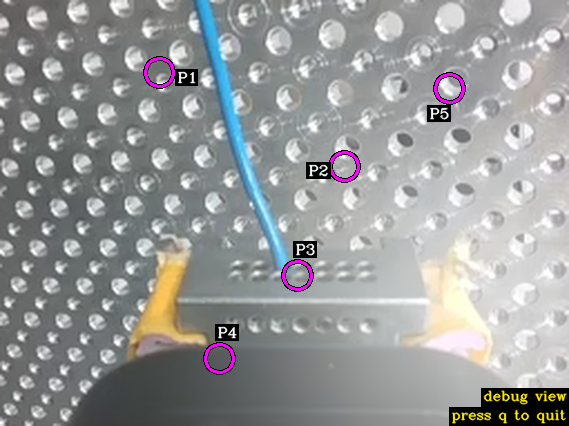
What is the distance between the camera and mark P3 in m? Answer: 0.121 m
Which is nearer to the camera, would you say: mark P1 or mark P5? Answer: mark P5
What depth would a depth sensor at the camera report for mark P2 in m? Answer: 0.251 m
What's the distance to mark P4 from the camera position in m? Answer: 0.085 m
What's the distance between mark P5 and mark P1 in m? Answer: 0.111 m
